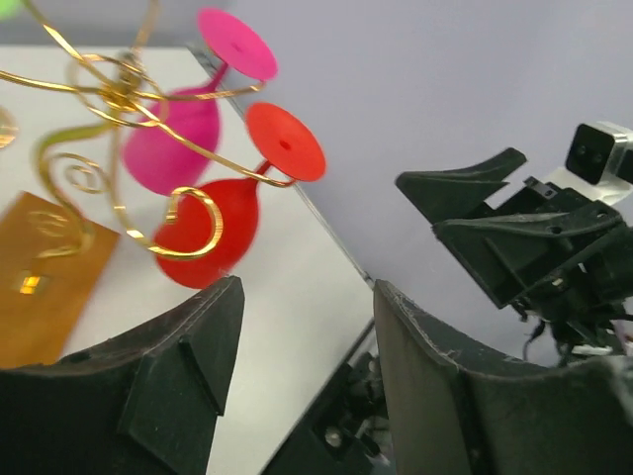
| the surface at [206, 305] distance to camera | 109 mm |
| depth of the surface at [51, 275] | 443 mm |
| closer to camera (the surface at [529, 98] vs the surface at [158, 284]) | The surface at [158, 284] |
| the surface at [34, 224] distance from viewpoint | 456 mm |
| lens-to-surface at [425, 86] distance | 698 mm |
| sensor-to-surface at [452, 234] distance | 260 mm |
| the surface at [529, 98] distance from the surface at [34, 224] | 738 mm |
